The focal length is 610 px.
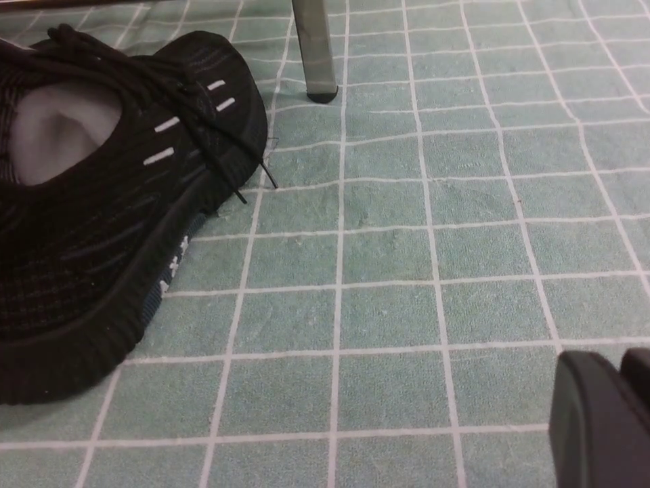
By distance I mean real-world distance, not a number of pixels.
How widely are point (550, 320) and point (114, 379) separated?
0.187 m

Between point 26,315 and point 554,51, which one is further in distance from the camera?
point 554,51

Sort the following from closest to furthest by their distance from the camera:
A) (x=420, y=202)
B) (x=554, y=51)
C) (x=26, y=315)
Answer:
1. (x=26, y=315)
2. (x=420, y=202)
3. (x=554, y=51)

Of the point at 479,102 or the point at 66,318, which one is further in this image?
the point at 479,102

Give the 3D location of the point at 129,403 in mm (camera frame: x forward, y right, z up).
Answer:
(253, -79, -65)

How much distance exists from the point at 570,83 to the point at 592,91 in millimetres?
16

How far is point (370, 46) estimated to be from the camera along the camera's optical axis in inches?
18.33

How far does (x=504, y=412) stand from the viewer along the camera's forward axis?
0.758 ft

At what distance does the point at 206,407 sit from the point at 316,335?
0.054 m

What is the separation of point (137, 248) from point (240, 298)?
5.3 centimetres

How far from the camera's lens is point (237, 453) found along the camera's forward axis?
0.759 ft

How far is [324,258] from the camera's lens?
303 mm

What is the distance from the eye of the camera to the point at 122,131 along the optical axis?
10.16 inches

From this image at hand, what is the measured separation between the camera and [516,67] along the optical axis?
42.1 centimetres

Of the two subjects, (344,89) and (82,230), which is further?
(344,89)

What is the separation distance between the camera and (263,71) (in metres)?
0.451

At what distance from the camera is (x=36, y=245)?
0.759ft

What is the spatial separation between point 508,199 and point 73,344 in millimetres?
218

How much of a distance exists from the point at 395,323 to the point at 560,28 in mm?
310

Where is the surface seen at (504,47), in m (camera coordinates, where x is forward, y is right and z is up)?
(0.444, 0.130, 0.143)

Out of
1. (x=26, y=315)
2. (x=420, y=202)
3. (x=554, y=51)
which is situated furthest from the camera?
(x=554, y=51)

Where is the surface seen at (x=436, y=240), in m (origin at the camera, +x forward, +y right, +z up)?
(0.303, 0.055, 0.002)

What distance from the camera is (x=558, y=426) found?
113 millimetres
